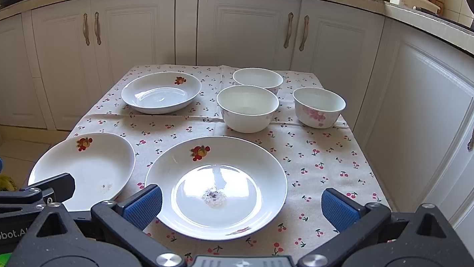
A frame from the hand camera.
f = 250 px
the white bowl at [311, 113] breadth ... 87 mm
